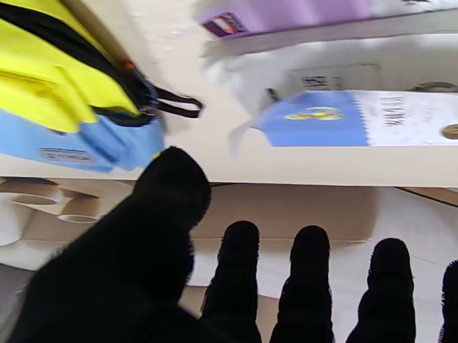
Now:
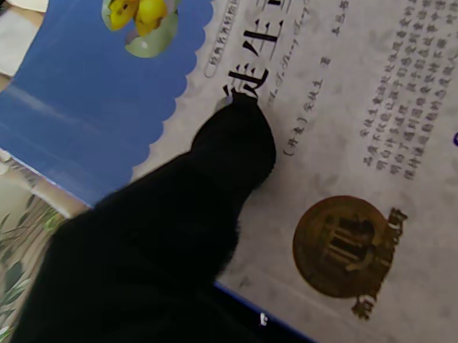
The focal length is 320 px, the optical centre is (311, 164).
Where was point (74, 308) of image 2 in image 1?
on the gripper
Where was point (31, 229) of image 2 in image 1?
out of view
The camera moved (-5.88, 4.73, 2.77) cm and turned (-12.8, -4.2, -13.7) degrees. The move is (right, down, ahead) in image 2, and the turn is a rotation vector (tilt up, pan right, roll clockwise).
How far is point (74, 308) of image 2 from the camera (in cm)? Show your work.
Match in image 1: it moves with the camera, so can't triangulate
Depth ≈ 4.8 cm
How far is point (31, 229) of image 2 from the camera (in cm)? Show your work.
Match in image 1: out of view, so can't triangulate
Depth ≈ 64.3 cm
